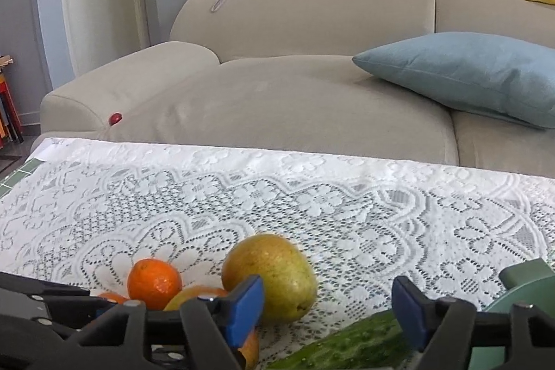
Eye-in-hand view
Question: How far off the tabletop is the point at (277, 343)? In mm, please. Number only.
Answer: 0

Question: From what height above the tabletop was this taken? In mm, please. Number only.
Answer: 212

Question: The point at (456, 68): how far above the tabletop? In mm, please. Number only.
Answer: 82

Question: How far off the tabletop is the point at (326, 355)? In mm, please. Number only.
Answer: 37

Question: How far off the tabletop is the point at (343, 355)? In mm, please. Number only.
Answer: 37

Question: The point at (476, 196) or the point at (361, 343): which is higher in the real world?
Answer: point at (361, 343)

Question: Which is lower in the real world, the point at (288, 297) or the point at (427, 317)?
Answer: point at (288, 297)

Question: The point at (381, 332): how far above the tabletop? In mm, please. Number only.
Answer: 36

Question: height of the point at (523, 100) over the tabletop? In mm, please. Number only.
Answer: 60

